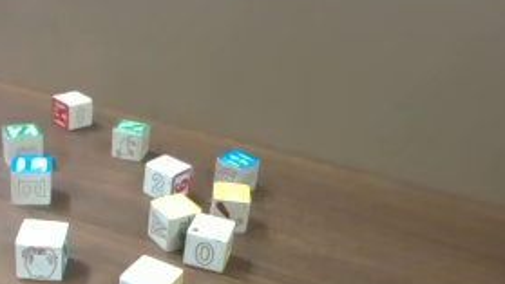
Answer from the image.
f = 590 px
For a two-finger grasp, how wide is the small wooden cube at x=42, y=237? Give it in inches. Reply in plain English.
To grasp the small wooden cube at x=42, y=237, the gripper must open about 1.3 in.
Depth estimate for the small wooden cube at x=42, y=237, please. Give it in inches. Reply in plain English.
Relative to the camera, the small wooden cube at x=42, y=237 sits at a depth of 15.2 in.
